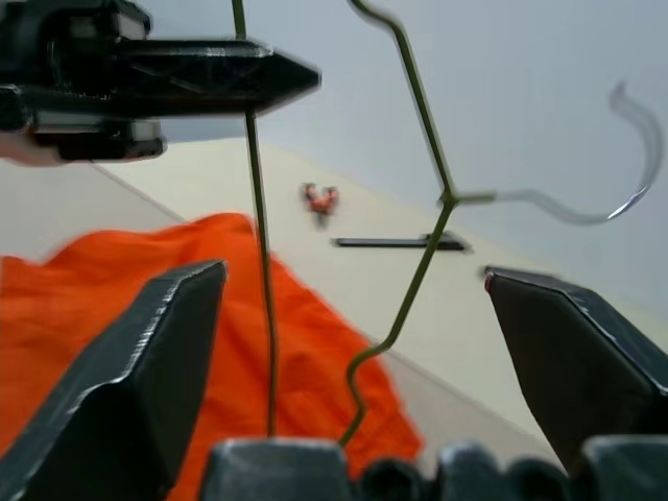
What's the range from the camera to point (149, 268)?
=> 37.2 cm.
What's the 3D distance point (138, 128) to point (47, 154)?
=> 3.6 cm.
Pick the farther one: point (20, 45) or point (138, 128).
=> Point (138, 128).
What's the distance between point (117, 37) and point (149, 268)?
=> 25.4 cm.
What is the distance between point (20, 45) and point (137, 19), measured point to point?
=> 4.6 cm.
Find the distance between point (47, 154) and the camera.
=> 16.0 cm.
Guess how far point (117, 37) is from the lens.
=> 15.2 cm.
